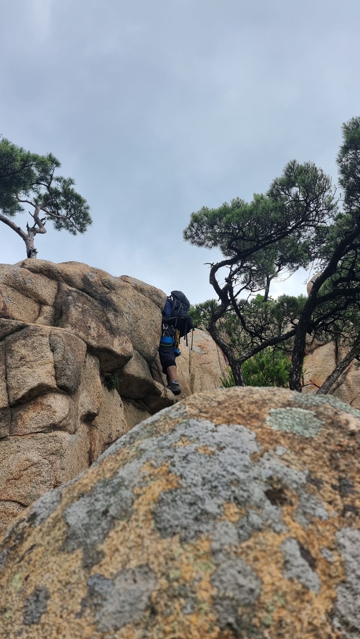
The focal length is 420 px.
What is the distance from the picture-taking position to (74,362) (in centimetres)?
716

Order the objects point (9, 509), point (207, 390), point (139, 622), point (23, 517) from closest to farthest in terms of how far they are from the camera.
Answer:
point (139, 622)
point (23, 517)
point (207, 390)
point (9, 509)

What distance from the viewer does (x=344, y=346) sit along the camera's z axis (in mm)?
13703

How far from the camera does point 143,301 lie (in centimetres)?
1067

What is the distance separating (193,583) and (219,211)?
11928mm

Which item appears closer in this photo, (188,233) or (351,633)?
(351,633)

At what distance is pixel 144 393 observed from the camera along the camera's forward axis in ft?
33.3

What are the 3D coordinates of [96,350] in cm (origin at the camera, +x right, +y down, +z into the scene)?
(-166, 62, 843)

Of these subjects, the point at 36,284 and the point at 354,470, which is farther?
the point at 36,284

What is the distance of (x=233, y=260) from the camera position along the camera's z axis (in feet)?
45.1

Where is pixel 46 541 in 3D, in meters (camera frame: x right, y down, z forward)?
(-0.68, 1.13, 2.14)

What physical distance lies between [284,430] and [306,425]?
151 millimetres

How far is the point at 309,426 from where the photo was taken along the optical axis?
2494 mm

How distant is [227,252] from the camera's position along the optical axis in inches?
550

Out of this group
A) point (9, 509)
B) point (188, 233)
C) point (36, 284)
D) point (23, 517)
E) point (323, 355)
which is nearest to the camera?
point (23, 517)

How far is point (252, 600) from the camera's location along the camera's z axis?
1.65m

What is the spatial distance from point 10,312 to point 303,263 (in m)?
9.73

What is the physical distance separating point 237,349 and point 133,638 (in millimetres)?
12805

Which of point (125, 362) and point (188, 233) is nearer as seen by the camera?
point (125, 362)

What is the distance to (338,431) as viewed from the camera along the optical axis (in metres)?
2.47

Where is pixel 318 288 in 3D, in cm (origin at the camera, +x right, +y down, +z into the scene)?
(383, -87, 1170)

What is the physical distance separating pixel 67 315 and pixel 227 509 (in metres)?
6.80

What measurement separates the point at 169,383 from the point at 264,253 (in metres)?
5.74
